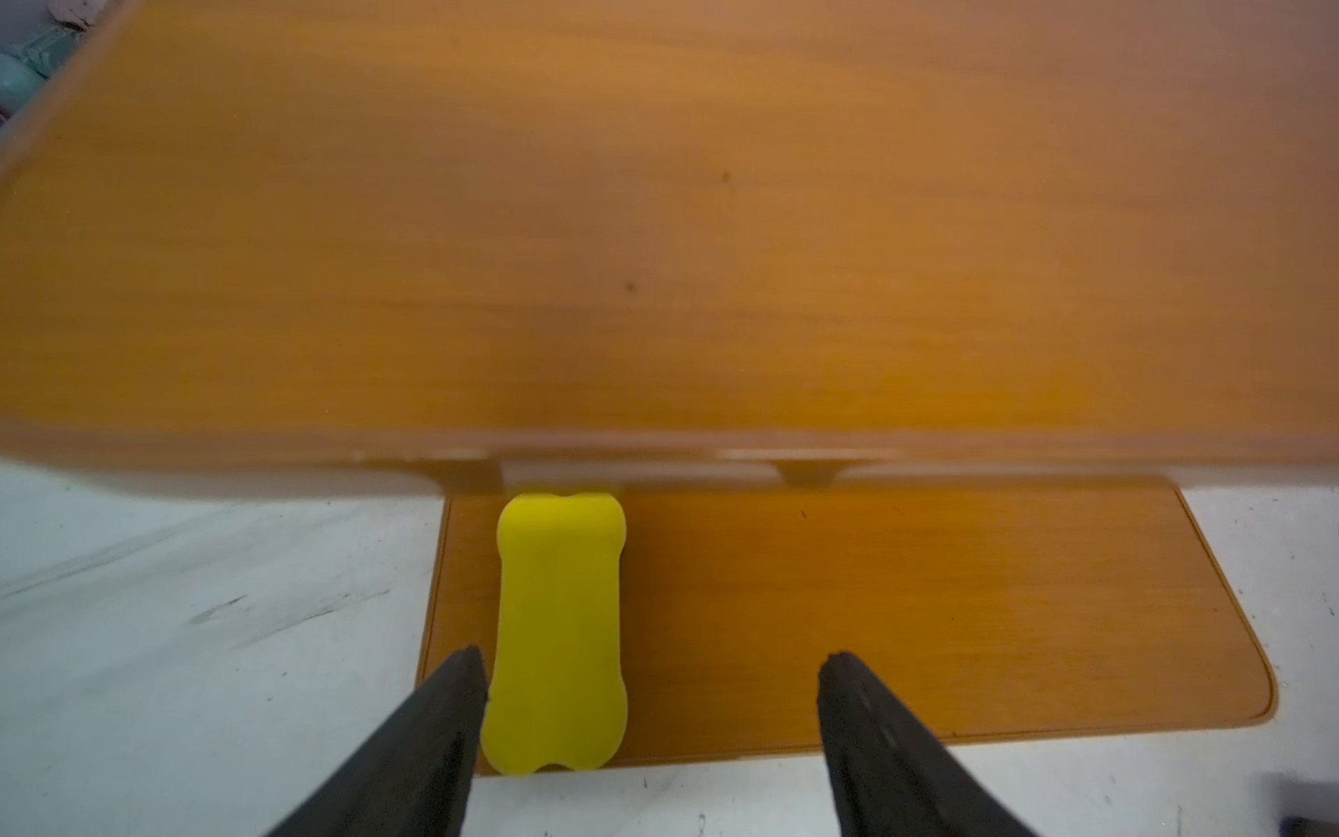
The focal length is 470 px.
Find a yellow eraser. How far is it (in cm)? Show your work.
Position in the image: (555, 716)
Opposite edges: (497, 634), (619, 634)
Apparent span = 619 - 497 = 122 px
Actual span: about 3.5 cm
Depth = focal length * actual span / apparent span = 470 * 3.5 / 122 = 13.5 cm
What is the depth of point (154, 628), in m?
0.15
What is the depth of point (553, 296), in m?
0.04
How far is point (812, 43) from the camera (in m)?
0.07
